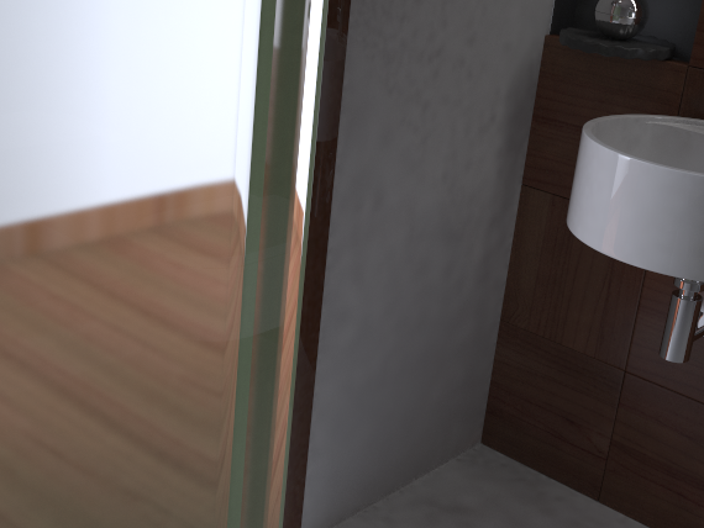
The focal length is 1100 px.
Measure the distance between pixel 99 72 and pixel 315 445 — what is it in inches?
63.2

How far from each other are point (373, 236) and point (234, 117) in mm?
1403

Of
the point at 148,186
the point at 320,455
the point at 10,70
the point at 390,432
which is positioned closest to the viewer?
the point at 10,70

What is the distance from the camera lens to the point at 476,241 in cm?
227

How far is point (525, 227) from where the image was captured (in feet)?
7.70

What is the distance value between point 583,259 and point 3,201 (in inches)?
74.0

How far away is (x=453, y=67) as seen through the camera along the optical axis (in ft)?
6.61

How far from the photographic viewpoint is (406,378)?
2229mm

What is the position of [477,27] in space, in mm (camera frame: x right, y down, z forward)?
(233, -440, 2032)

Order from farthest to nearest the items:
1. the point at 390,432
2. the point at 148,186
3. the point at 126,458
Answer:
the point at 390,432 → the point at 126,458 → the point at 148,186

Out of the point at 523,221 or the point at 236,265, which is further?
the point at 523,221

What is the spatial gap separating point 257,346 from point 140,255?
122 mm

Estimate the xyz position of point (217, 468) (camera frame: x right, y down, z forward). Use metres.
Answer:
(-0.08, 0.13, 0.68)

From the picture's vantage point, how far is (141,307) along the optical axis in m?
0.59

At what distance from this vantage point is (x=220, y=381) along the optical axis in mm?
655

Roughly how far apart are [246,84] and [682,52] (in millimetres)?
1742

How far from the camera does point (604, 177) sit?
5.73 feet

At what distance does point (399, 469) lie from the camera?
2.32 metres

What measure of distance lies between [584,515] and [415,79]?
3.33 feet

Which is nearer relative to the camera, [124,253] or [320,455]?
[124,253]

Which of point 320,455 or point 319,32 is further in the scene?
point 320,455

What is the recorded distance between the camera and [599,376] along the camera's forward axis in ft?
7.56

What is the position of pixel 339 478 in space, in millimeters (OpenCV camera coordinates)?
(-26, 421, 2156)
